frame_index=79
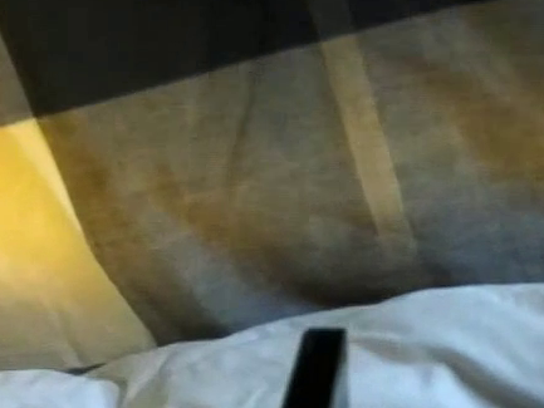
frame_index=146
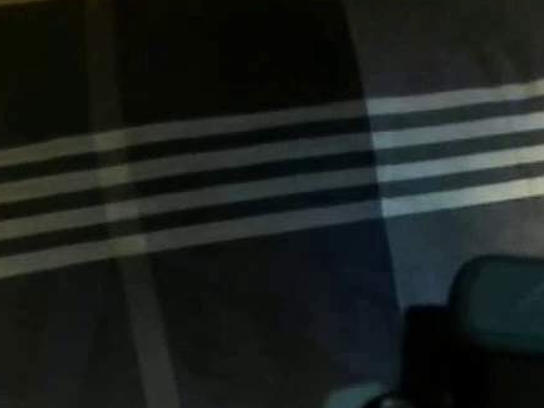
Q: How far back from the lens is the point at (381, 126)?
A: 29.1 cm
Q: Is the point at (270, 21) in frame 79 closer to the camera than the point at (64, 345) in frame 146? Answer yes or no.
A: yes
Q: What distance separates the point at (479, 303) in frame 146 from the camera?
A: 14.1 cm
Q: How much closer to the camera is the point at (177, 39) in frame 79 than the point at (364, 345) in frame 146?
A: 5.9 cm
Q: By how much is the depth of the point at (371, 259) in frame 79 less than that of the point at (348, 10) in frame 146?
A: 6.9 cm
